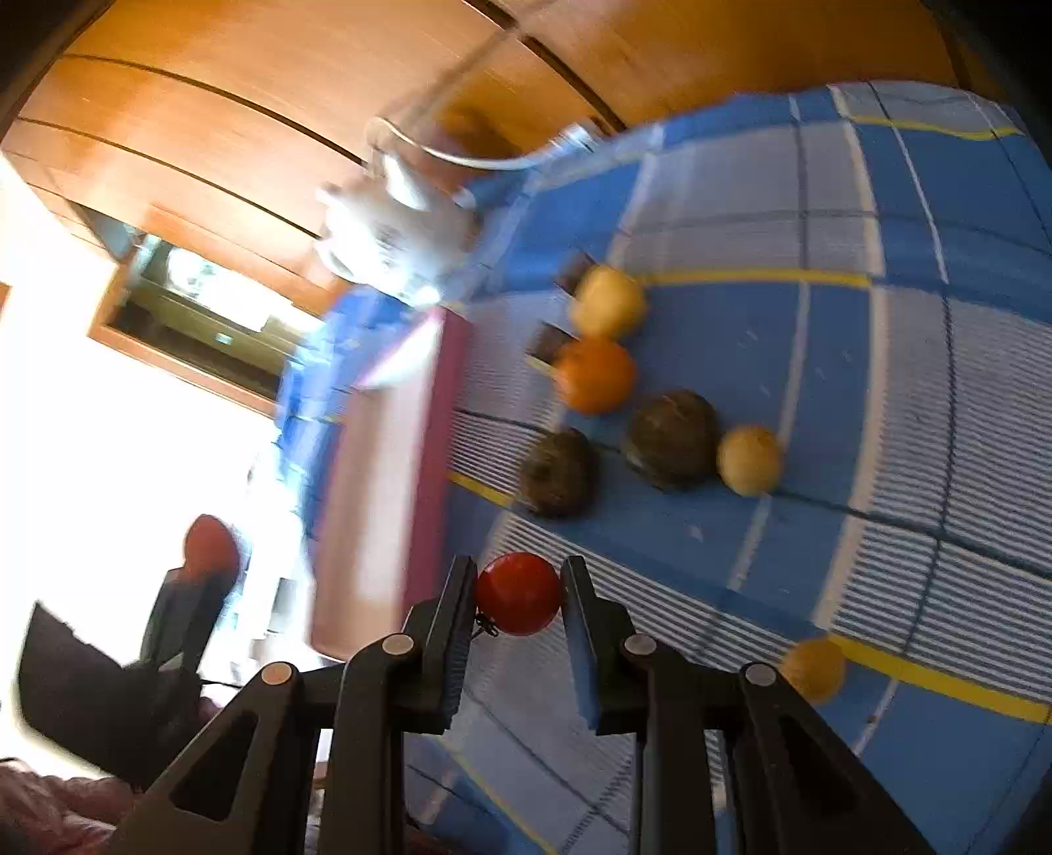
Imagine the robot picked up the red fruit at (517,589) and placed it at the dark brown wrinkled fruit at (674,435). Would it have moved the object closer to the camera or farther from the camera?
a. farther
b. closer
a.
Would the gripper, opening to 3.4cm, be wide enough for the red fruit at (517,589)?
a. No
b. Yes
b.
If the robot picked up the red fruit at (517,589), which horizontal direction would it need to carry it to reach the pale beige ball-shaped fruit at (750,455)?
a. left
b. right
b.
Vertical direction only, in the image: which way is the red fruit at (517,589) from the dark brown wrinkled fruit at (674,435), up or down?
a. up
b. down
b.
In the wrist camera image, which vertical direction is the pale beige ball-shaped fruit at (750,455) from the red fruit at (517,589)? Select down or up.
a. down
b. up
b.
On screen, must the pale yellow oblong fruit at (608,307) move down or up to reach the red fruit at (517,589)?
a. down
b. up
a.
